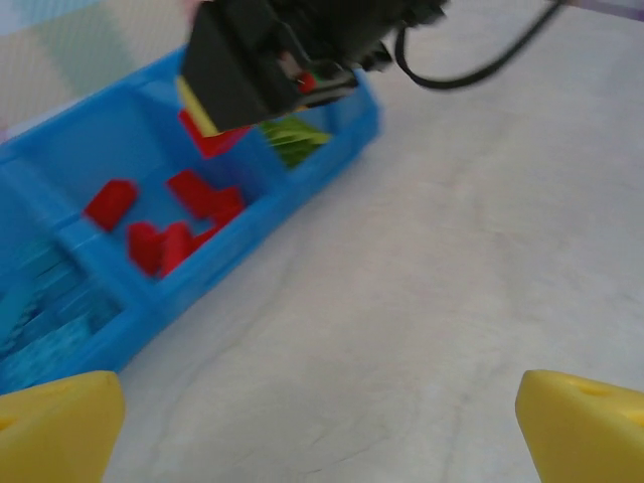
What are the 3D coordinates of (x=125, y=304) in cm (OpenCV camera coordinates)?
(-14.2, 4.6, 29.1)

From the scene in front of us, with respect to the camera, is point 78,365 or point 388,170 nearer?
point 78,365

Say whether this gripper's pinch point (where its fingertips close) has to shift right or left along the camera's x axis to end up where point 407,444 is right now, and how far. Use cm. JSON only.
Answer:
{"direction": "right", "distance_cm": 6.1}

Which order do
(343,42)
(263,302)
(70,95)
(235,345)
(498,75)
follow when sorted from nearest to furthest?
(343,42) < (235,345) < (263,302) < (70,95) < (498,75)

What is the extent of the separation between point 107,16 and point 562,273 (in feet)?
1.865

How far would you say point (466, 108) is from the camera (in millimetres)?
496

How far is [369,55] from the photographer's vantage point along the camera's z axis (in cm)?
19.1

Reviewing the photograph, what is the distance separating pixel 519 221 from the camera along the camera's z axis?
371mm

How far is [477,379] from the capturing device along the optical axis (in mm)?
286

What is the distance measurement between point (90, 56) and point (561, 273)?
1.878 feet

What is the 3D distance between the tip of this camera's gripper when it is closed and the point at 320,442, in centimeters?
20.9

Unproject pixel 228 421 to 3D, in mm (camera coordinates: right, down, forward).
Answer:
(-65, 132, 292)

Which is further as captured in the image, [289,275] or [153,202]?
[153,202]

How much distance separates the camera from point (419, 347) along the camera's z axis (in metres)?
0.308

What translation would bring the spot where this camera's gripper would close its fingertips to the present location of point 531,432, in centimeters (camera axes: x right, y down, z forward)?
(4.8, 0.7, -0.5)

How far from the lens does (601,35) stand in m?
0.562

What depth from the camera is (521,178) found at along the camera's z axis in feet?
1.332

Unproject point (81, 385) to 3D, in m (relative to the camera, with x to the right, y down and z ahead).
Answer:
(-0.048, 0.029, 0.080)

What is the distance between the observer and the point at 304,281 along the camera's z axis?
1.189 feet

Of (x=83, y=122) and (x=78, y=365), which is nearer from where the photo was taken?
(x=78, y=365)

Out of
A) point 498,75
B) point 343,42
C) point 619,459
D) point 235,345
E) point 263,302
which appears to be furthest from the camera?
point 498,75

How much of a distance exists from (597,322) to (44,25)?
24.57 inches

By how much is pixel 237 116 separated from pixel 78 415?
0.149m

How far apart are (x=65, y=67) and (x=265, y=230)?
34.4 cm

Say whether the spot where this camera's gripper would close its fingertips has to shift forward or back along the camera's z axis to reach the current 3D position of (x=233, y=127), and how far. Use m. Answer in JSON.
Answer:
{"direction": "forward", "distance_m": 0.103}

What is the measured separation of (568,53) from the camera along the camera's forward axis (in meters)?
0.545

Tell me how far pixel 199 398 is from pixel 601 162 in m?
0.448
